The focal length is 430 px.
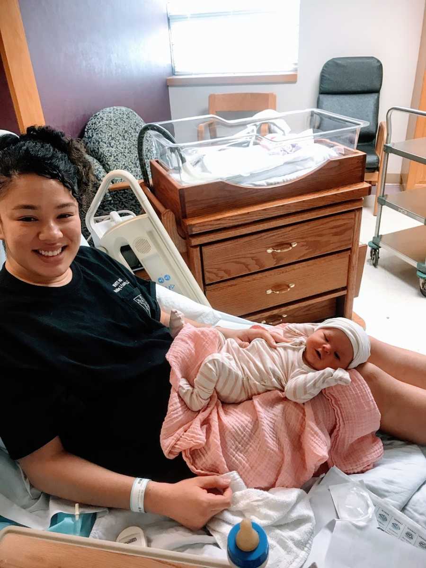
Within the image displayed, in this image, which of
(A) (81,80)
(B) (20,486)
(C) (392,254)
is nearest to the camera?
(B) (20,486)

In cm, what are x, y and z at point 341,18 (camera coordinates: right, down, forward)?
(107, -221, 361)

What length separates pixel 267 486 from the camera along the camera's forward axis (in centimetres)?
91

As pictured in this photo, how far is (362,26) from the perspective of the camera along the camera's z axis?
3635 millimetres

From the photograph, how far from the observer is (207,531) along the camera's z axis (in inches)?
33.1

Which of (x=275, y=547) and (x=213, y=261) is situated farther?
(x=213, y=261)

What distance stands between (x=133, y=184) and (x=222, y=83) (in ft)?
8.97

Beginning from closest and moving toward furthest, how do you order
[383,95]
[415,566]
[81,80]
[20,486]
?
[415,566] < [20,486] < [81,80] < [383,95]

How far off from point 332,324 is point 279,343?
160 mm

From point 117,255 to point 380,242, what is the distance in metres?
1.87

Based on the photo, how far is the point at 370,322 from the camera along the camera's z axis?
7.60 feet

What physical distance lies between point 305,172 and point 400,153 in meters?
1.05

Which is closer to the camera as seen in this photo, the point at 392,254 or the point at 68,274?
the point at 68,274

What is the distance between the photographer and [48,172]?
34.5 inches

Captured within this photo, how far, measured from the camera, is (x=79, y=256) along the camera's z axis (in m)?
1.10

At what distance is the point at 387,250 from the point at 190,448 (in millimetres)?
2331

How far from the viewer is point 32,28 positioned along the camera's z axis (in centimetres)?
198

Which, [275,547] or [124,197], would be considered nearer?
[275,547]

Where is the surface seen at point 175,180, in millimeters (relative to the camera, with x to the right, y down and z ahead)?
(-145, -404, 1693)

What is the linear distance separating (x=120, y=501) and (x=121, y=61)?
9.51ft

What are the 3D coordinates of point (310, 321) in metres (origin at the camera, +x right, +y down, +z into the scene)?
(0.49, 0.19, 2.18)

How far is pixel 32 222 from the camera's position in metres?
0.87

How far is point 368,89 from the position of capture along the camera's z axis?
12.2 feet
